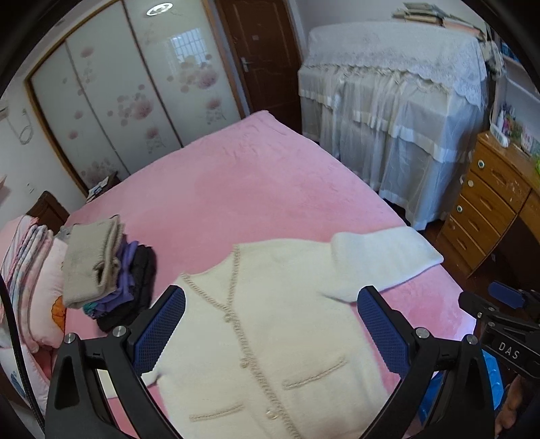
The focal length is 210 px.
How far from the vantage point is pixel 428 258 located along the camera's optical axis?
0.46 m

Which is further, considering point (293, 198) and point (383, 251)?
point (293, 198)

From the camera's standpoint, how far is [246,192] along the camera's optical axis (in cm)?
81.0

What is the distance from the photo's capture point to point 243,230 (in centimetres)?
68.6

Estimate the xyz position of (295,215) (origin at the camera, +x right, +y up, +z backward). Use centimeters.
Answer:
(8.7, 4.1, -66.7)

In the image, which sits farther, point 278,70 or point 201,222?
point 278,70

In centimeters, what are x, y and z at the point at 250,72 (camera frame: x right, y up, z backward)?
(-24.0, 200.6, -211.6)

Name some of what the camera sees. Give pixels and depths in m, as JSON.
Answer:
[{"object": "cream knitted cardigan", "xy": [270, 324], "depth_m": 0.463}, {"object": "wardrobe", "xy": [118, 94], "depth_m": 1.301}, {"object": "pink bed", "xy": [236, 188], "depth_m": 0.847}]

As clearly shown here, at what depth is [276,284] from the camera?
520 mm

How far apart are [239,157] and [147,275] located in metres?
0.71

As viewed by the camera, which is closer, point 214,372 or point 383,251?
point 214,372

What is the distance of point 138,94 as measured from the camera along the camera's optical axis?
1402mm

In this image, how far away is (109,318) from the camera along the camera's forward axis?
50.7 cm

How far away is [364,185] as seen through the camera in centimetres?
68.2

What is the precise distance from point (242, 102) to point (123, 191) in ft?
4.99

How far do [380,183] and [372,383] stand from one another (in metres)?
1.17

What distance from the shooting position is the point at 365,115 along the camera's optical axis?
1.00 meters

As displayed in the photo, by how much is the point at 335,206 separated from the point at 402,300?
0.36 m
